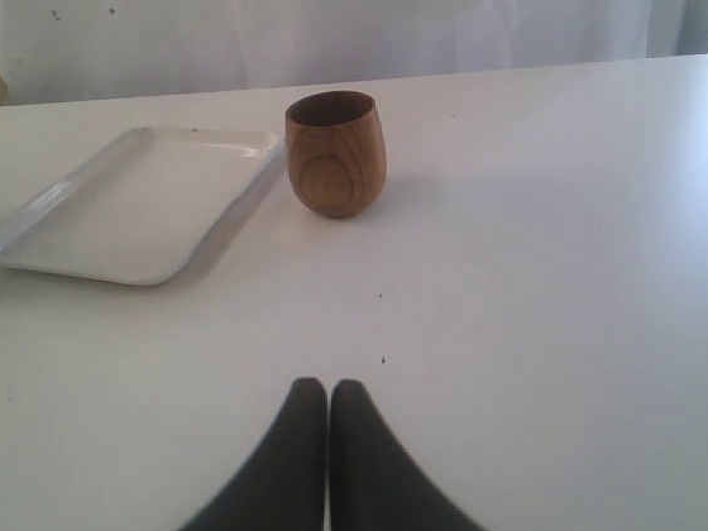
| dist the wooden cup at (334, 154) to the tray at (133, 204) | 0.20 meters |
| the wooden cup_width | 0.07 meters |
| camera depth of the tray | 0.54 meters |
